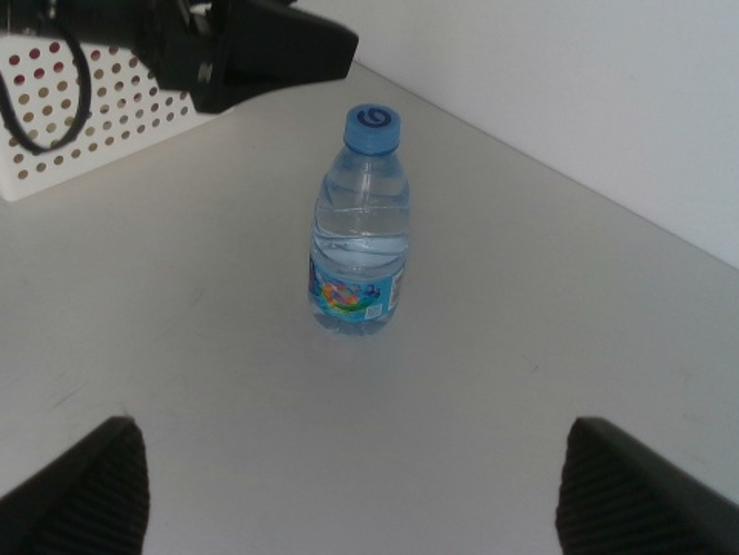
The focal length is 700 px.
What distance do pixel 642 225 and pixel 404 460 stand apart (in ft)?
1.067

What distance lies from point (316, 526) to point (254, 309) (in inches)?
6.83

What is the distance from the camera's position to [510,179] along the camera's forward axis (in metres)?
0.658

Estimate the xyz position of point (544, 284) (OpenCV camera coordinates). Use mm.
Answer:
(138, 5, 564)

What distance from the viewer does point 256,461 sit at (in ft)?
1.404

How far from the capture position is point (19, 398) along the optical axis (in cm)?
43.9

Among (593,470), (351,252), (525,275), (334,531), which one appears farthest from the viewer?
(525,275)

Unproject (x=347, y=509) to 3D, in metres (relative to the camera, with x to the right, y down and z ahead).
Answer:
(-0.013, 0.137, 0.413)

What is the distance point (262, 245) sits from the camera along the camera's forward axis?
1.853 feet

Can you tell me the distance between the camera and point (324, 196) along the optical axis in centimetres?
43.5

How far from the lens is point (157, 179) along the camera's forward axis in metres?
0.612

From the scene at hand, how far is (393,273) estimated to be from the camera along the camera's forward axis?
0.460 meters

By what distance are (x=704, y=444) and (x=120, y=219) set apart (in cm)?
46.3

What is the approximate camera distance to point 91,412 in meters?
0.438

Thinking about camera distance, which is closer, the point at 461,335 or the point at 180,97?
the point at 461,335

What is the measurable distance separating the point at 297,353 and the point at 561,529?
1.240 feet

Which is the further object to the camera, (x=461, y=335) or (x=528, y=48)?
(x=528, y=48)

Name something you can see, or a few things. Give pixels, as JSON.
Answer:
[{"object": "small clear plastic water bottle", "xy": [362, 232]}]
